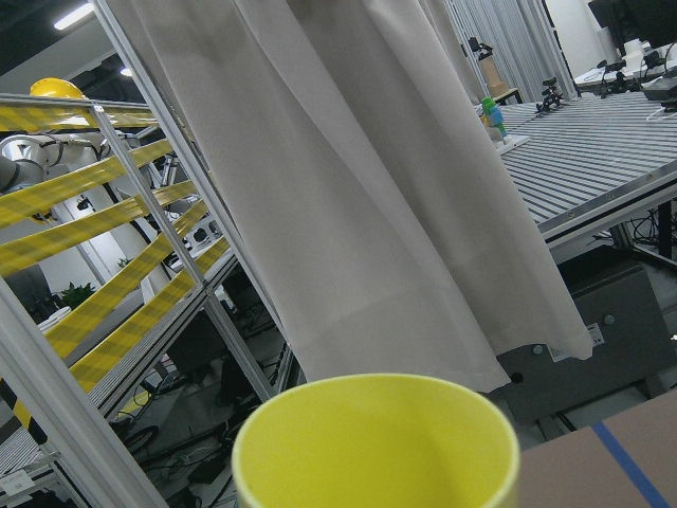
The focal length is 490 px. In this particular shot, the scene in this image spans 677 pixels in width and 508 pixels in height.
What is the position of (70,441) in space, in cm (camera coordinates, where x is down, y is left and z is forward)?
(15.3, 22.0, 40.2)

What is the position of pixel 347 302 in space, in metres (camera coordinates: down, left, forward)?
(0.094, -0.018, 1.001)

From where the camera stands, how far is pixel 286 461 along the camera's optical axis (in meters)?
0.152

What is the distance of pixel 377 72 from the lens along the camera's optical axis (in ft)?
2.934

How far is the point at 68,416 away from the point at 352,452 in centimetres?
32.8

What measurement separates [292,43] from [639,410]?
2.417 feet

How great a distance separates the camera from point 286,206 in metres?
0.972

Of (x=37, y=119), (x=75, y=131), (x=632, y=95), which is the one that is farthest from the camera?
(x=75, y=131)

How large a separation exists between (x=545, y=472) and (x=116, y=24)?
38.28 inches

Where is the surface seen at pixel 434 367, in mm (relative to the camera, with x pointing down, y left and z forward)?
(230, -197, 1012)

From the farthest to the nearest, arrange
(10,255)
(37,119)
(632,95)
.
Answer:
(37,119), (632,95), (10,255)

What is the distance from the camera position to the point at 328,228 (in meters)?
0.973

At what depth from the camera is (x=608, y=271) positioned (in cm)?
124.4

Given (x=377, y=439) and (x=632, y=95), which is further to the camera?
(x=632, y=95)

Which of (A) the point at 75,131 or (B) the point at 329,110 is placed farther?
(A) the point at 75,131

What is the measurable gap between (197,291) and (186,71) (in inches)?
53.72

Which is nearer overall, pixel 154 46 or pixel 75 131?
pixel 154 46

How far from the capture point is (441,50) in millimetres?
828

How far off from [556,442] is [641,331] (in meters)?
1.009

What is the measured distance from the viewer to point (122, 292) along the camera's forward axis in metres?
1.682

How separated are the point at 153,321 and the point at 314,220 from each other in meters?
1.072

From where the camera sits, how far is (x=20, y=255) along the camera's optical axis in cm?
134.6

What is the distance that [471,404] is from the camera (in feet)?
0.494
